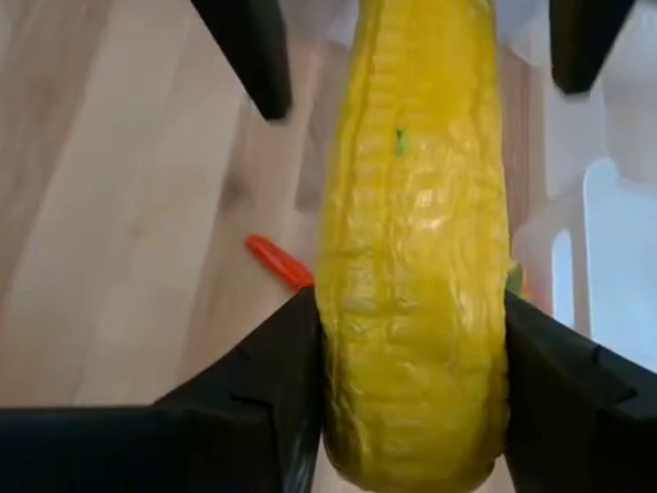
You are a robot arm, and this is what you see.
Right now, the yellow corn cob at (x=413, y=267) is 3.0 centimetres from the gripper tips.
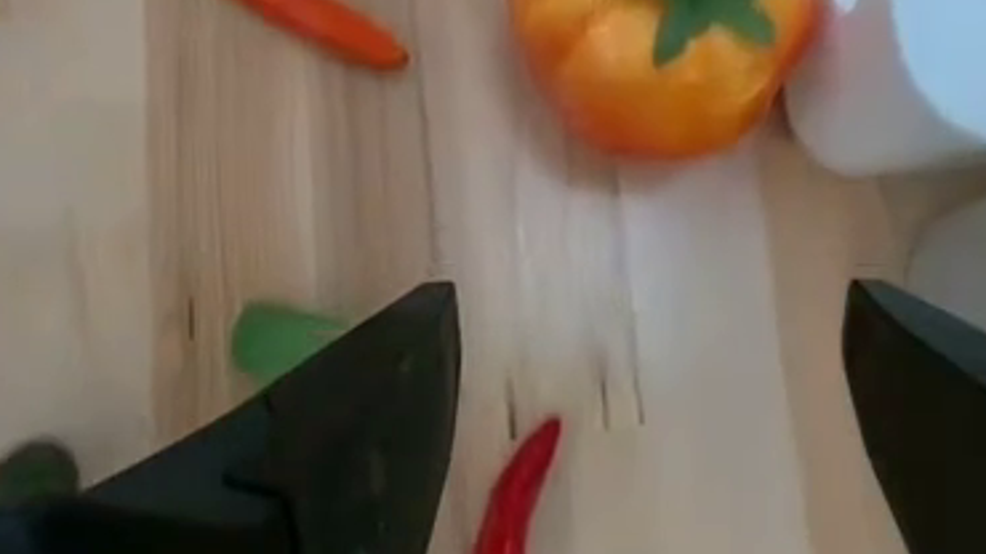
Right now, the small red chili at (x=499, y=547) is 14.2 centimetres from the gripper tips.
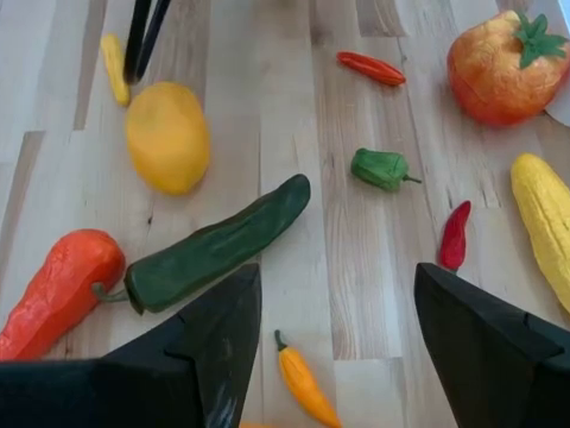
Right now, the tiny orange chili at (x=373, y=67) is 24.9 centimetres from the gripper tips.
